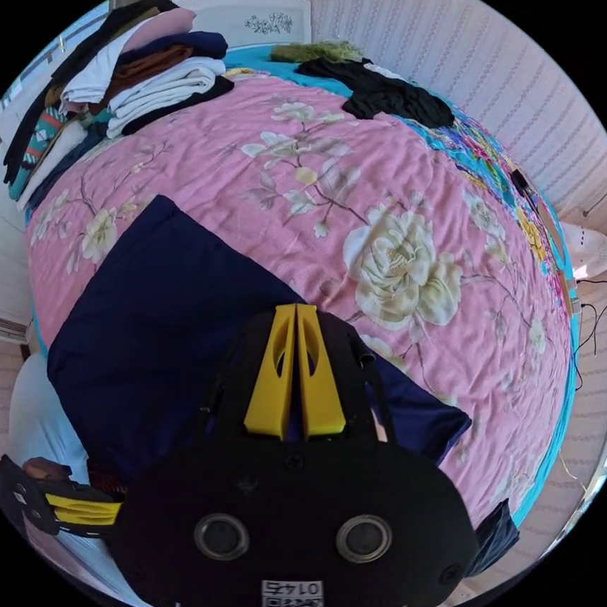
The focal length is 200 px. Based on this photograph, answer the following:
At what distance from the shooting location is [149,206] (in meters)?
0.19

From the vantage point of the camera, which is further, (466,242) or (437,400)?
(466,242)

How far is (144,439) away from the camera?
136 mm

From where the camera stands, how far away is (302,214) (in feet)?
0.79

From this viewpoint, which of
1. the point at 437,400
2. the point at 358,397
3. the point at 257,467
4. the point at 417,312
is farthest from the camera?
the point at 417,312

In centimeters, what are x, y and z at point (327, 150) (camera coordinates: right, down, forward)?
(4.3, -25.6, 27.5)

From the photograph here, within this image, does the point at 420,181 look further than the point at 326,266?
Yes

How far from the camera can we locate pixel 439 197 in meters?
0.27

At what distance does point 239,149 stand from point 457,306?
1.310 feet

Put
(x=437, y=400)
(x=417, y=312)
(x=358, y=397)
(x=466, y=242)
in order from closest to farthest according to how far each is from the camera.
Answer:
1. (x=358, y=397)
2. (x=437, y=400)
3. (x=417, y=312)
4. (x=466, y=242)

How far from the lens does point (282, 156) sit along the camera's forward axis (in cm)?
26.1

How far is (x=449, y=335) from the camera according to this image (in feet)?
0.69

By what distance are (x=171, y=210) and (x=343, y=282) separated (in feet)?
0.74

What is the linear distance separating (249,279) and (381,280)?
151mm

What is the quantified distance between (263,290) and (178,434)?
0.17 metres

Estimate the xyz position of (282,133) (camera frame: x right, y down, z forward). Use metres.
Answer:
(-0.035, -0.300, 0.276)

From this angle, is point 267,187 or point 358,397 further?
point 267,187

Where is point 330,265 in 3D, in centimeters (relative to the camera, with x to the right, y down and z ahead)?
(3.1, -4.3, 22.4)

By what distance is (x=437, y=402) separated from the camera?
0.17 m

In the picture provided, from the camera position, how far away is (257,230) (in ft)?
0.74

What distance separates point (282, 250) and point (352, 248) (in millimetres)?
85

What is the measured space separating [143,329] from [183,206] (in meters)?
0.17

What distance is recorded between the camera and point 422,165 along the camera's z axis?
289 millimetres
